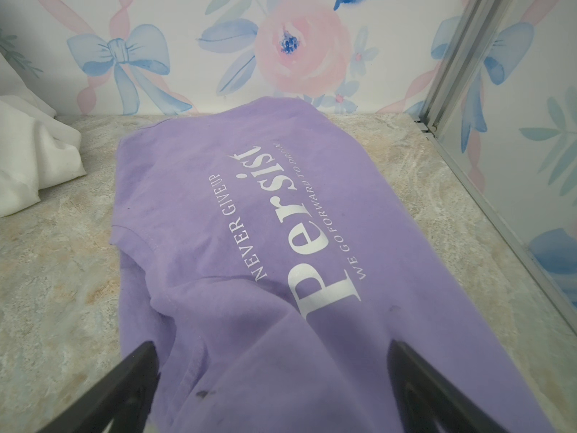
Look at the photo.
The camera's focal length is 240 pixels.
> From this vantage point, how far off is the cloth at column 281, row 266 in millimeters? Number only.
185
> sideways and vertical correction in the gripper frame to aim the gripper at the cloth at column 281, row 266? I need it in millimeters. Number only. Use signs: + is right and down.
[7, 28]
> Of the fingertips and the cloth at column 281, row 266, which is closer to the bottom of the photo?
the fingertips
